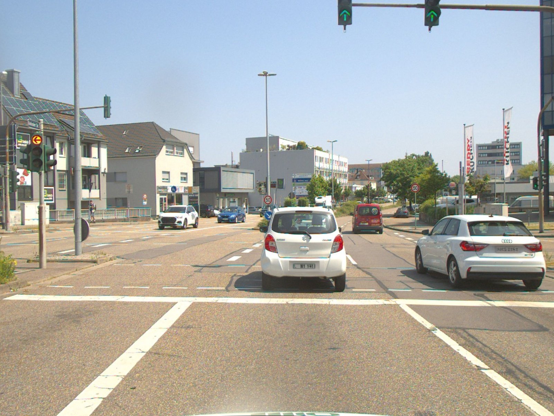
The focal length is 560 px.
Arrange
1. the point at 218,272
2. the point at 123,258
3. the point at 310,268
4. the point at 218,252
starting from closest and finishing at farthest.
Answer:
the point at 310,268
the point at 218,272
the point at 123,258
the point at 218,252

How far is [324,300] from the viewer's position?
9.39 meters

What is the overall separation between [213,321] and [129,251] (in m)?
12.2

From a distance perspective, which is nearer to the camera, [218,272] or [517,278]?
[517,278]

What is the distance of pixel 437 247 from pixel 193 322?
22.3ft

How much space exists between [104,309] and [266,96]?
3154 cm

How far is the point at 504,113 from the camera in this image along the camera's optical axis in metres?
35.5

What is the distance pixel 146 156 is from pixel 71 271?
60160 millimetres

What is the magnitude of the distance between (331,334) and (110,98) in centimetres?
2727

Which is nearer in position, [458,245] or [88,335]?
[88,335]

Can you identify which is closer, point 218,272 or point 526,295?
point 526,295

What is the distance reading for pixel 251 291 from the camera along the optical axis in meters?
10.5

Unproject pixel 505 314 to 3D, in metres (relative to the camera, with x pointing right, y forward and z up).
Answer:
(3.32, 8.21, -1.48)

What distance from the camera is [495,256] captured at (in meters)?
10.4

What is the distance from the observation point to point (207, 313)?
321 inches

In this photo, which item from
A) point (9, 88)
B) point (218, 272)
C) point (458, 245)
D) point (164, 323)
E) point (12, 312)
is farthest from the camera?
point (9, 88)

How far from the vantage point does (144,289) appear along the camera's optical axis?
10.5m

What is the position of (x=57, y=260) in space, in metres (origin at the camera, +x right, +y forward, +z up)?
(-5.91, 14.97, -1.34)

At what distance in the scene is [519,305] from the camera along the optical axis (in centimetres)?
909

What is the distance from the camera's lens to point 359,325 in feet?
24.7

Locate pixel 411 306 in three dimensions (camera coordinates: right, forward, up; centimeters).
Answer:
(212, 886, -148)

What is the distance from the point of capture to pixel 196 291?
33.7 feet

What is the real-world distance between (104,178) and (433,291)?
5583cm
